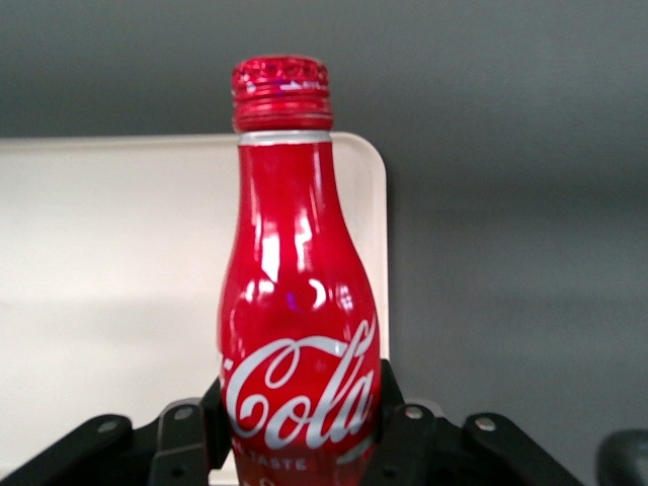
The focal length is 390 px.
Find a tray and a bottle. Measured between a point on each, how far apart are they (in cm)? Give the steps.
Tray: at (117, 225), depth ≈ 31.2 cm
Bottle: at (298, 319), depth ≈ 9.9 cm
Difference in the image plane ≈ 16.5 cm
Depth difference = 31.2 − 9.9 = 21.3 cm
Total distance = √(difference in the image plane² + depth difference²) = √(16.5² + 21.3²) = 26.9 cm
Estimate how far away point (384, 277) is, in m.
0.303
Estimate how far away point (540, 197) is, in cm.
30.2
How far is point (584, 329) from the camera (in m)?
0.298
